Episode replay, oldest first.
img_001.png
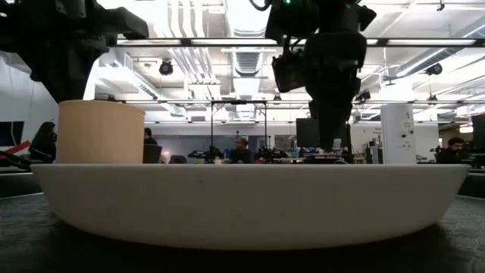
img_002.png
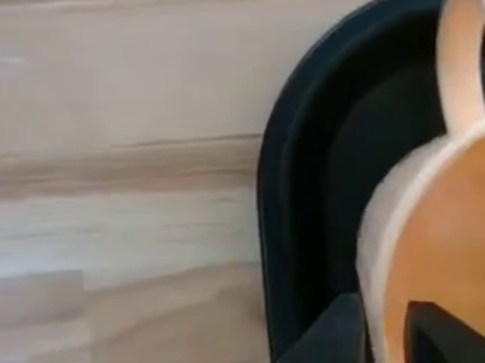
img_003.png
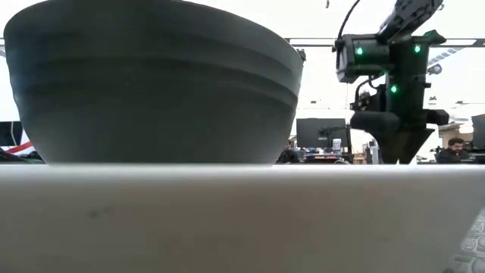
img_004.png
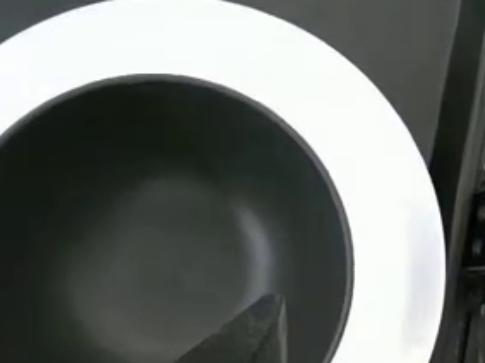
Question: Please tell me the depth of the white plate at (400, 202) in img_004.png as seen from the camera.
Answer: About 10.8 in.

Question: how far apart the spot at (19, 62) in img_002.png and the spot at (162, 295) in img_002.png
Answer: About 3.9 in.

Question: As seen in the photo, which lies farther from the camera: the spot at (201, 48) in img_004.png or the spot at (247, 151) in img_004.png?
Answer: The spot at (201, 48) in img_004.png.

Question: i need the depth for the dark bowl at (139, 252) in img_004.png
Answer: About 10.9 in.

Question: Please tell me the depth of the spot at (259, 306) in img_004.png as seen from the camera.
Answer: About 3.9 in.

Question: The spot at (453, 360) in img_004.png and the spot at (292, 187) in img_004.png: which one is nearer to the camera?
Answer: The spot at (292, 187) in img_004.png.

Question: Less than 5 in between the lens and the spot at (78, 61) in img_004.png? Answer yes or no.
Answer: No.

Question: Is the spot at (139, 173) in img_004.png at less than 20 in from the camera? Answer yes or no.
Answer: Yes.

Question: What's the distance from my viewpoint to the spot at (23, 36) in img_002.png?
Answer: About 8.5 in.

